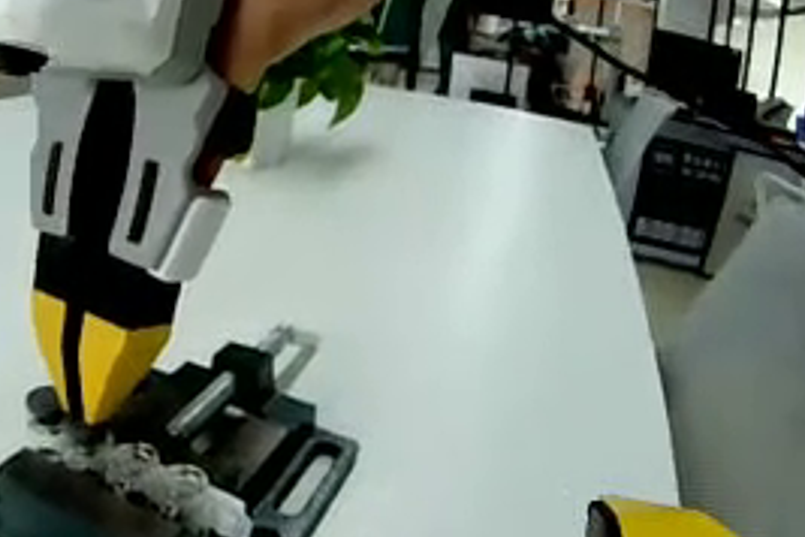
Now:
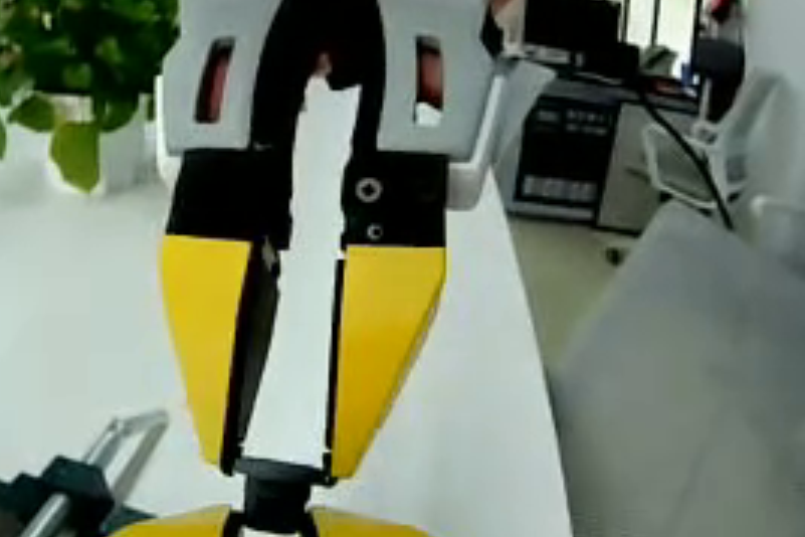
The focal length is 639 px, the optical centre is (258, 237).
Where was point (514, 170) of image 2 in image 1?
[629, 204]
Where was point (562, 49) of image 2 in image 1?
[680, 94]
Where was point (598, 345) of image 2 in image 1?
[706, 323]
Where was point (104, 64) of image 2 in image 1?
hidden
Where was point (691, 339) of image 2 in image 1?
[790, 311]
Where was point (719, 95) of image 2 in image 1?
out of view
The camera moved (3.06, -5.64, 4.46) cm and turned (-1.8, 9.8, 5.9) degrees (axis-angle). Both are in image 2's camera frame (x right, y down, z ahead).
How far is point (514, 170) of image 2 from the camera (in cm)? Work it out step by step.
Same point in image 1: (629, 204)
Lens distortion: too large to triangulate
Estimated depth ≈ 292.9 cm
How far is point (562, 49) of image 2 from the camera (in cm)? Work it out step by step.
Same point in image 1: (680, 94)
Lens distortion: too large to triangulate
Estimated depth ≈ 299.0 cm
